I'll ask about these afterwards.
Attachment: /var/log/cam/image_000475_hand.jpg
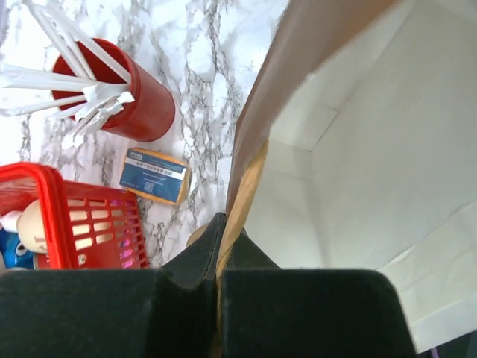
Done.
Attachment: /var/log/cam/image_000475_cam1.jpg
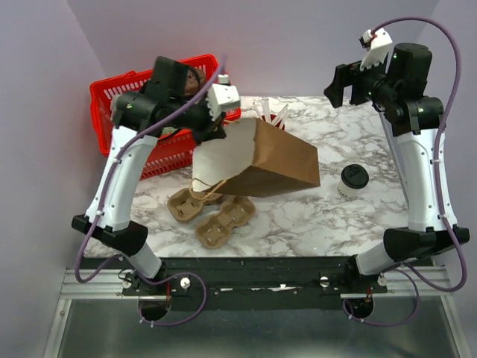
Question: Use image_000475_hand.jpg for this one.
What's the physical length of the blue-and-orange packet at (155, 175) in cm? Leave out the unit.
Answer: 11

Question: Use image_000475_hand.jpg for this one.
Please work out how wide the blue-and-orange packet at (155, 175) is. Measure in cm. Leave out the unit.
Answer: 8

